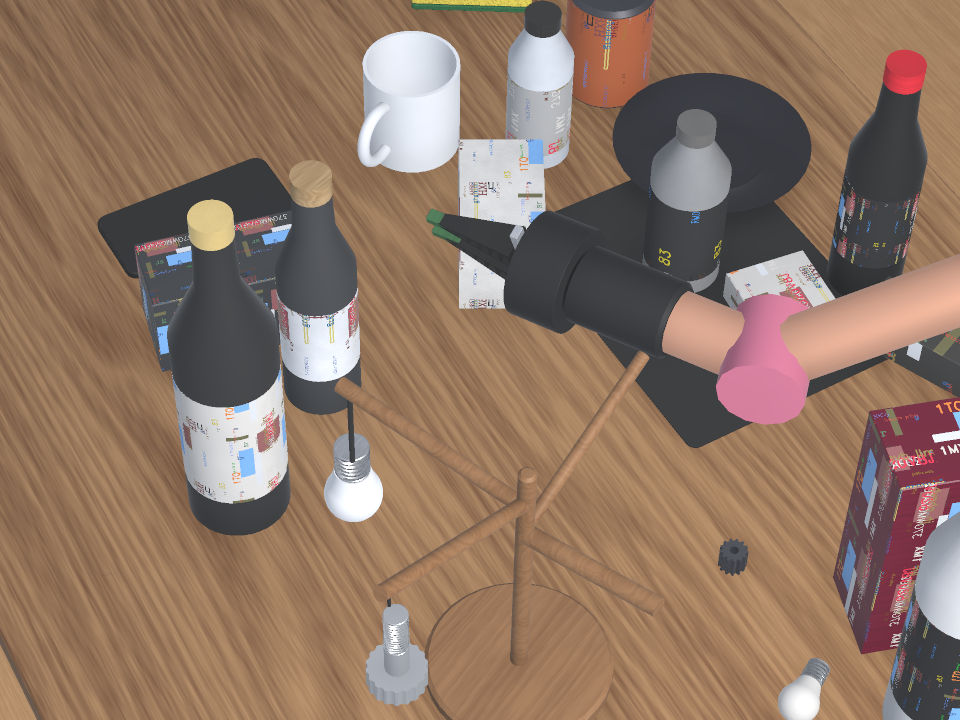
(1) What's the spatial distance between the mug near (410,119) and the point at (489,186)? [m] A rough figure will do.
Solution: 0.1
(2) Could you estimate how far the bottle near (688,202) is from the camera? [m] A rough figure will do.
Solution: 1.8
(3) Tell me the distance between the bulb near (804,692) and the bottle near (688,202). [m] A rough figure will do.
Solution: 0.4
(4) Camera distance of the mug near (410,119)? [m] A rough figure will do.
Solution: 2.0
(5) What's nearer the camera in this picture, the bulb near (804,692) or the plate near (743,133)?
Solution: bulb
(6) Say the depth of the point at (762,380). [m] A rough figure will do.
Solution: 1.6
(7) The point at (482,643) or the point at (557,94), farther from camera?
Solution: point at (557,94)
